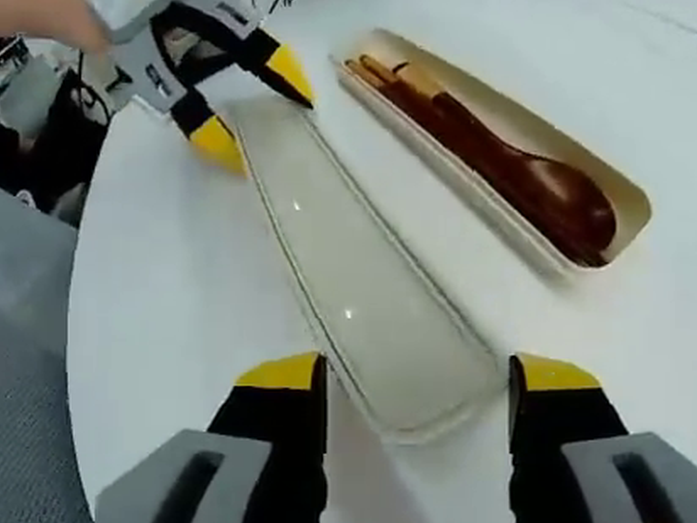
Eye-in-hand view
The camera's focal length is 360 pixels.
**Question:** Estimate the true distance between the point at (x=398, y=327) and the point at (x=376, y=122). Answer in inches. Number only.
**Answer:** 5.3

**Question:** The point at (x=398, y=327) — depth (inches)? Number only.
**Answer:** 5.5

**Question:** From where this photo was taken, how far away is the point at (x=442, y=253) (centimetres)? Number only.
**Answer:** 15.3

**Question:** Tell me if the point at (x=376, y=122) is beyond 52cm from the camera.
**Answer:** no

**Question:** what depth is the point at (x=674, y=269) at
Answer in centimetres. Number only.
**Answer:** 10.8

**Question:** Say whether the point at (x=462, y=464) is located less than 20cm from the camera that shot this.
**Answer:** yes

